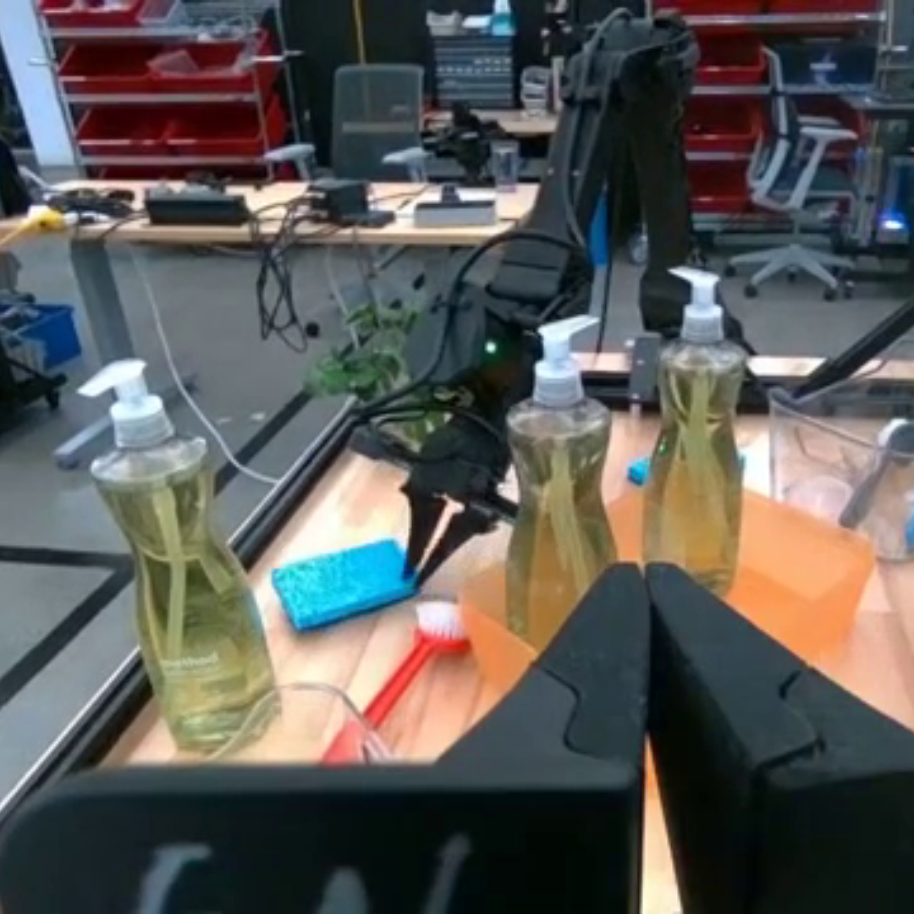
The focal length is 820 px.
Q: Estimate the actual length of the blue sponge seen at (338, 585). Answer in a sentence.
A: Measured end to end, the blue sponge seen at (338, 585) is approximately 9.2 centimetres.
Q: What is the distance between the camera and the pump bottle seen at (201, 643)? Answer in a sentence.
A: The camera's distance to the pump bottle seen at (201, 643) comes out to 48.5 centimetres.
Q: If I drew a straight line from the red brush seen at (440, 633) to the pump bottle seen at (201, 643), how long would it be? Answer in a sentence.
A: In the real scene, the red brush seen at (440, 633) and the pump bottle seen at (201, 643) are separated by 15.6 centimetres, point to point.
